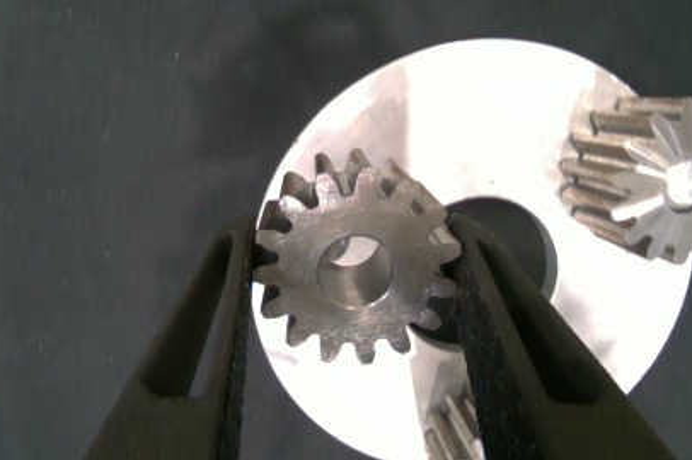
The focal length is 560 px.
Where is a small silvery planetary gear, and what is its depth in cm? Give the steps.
Location: (665, 172)
Opposite edges: (668, 99), (668, 259)
Apparent size = 259 - 99 = 160 px
Real size ≈ 4.1 cm
Depth = focal length * real size / apparent size = 560 * 4.1 / 160 = 14.3 cm
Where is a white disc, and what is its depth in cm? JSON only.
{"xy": [471, 108], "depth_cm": 15.5}
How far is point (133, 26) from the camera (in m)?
0.151
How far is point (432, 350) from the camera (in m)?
0.175
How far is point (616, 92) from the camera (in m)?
0.157
